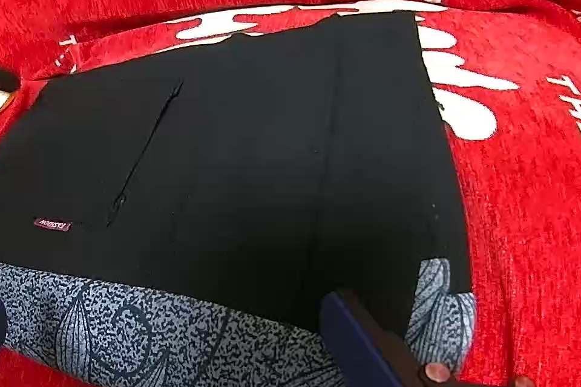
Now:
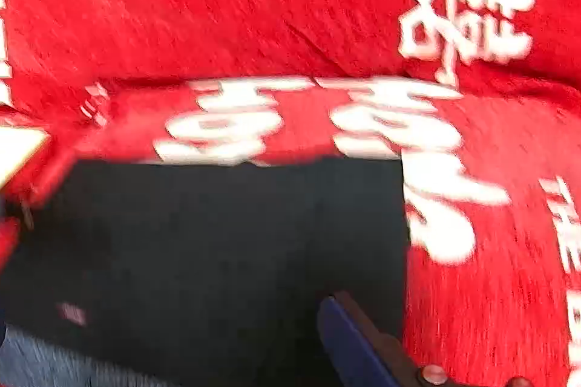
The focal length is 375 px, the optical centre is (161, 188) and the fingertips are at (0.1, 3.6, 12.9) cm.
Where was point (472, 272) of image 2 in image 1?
[502, 151]
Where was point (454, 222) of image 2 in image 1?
[470, 106]
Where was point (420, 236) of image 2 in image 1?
[442, 112]
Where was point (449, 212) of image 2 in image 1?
[462, 98]
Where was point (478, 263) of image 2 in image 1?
[505, 143]
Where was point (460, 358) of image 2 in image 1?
[516, 233]
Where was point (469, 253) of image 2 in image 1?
[494, 133]
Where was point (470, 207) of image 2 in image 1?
[482, 94]
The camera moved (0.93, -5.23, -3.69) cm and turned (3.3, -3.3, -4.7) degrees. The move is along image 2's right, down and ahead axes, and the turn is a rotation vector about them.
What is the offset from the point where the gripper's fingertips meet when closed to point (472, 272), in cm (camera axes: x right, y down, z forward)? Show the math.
Match in image 1: (502, 151)
Lens distortion: too large to triangulate
Depth by eye ~ 17.7 cm
Right of the camera ~ 20.4 cm
Down from the camera ~ 5.5 cm
From the fingertips = (right, down, depth) - fingertips = (20.4, 5.5, 17.7) - (0.1, 3.6, 12.9) = (20.3, 1.9, 4.8) cm
Between the fingers? no
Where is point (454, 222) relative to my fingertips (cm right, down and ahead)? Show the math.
Match in image 1: (470, 106)
Lens distortion: too large to triangulate
Depth by eye ~ 21.0 cm
Right of the camera ~ 21.4 cm
Down from the camera ~ 2.5 cm
From the fingertips = (right, down, depth) - fingertips = (21.4, 2.5, 21.0) - (0.1, 3.6, 12.9) = (21.3, -1.1, 8.1) cm
Between the fingers? no
